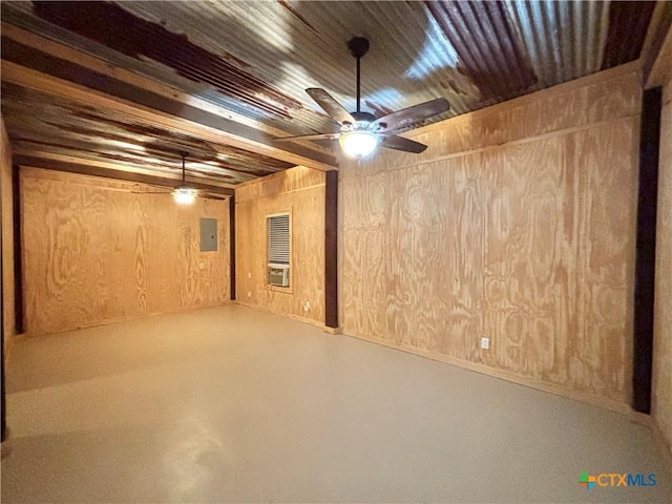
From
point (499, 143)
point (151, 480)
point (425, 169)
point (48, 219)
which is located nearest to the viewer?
point (151, 480)

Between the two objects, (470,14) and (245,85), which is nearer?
(470,14)

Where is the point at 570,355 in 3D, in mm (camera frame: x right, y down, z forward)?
(2066, 910, 2682)

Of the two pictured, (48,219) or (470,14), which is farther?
(48,219)

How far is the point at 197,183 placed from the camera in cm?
627

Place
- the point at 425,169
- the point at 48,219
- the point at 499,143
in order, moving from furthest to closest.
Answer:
the point at 48,219 → the point at 425,169 → the point at 499,143

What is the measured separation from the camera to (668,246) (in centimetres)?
200

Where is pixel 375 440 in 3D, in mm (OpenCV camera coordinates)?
(268, 1284, 2076)

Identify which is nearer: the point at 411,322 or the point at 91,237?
the point at 411,322

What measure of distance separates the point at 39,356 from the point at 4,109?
2766 millimetres

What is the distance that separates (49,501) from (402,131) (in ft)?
14.0

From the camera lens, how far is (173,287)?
604 centimetres

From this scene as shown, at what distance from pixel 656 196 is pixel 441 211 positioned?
5.58ft

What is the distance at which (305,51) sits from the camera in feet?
7.39

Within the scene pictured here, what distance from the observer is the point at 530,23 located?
1.99m

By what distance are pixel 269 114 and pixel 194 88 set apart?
79 cm

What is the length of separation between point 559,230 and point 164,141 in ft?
14.9

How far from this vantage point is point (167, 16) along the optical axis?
1.91 metres

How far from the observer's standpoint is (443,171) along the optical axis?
3.47m

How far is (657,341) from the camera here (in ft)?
7.20

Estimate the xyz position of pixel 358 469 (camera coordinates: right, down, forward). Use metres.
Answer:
(0.13, 1.29, 1.80)

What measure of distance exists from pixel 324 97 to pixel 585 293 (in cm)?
267

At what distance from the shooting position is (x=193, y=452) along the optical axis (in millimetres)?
1971
